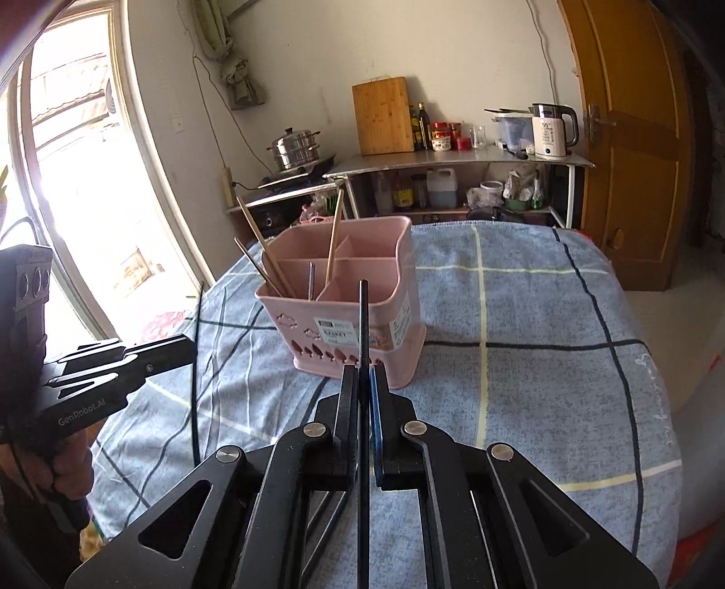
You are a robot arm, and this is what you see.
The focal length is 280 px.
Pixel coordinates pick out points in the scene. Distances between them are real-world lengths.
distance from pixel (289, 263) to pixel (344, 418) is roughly 0.226 m
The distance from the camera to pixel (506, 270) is 0.378 m.
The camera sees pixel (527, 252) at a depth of 0.401 m.
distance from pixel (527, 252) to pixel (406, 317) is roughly 0.295 m
